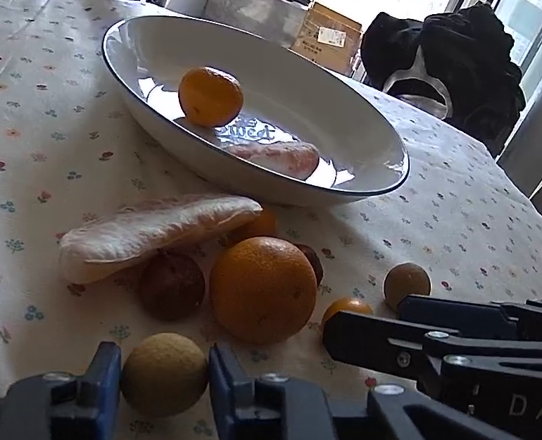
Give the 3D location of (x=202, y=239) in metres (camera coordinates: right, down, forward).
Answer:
(-0.027, 0.007, 0.203)

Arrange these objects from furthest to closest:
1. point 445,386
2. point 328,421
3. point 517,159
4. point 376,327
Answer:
1. point 517,159
2. point 376,327
3. point 445,386
4. point 328,421

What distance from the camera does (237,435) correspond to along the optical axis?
0.328 feet

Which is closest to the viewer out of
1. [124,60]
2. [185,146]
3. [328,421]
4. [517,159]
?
[328,421]

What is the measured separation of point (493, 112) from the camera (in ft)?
3.891

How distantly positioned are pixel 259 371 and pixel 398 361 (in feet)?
0.183

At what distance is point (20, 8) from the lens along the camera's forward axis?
1.237 ft

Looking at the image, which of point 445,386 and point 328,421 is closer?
point 328,421

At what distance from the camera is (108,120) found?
285 mm

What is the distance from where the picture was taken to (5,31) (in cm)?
33.2

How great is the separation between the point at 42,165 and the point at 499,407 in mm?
221

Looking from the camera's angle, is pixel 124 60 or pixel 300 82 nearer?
pixel 124 60

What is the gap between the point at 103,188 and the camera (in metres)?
0.238

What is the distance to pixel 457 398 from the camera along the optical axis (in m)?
0.140

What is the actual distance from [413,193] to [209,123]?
0.177 m

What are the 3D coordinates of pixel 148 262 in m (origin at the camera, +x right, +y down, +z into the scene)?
(-0.051, 0.018, 0.214)

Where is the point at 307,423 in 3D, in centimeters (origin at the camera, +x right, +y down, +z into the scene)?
(0.7, 3.4, 8.5)

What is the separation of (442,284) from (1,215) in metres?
0.252

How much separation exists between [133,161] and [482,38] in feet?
3.930

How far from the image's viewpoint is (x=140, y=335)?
0.188m

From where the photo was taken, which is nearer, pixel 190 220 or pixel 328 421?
pixel 328 421

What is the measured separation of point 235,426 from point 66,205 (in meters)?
0.157

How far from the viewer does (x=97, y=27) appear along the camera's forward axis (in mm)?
395
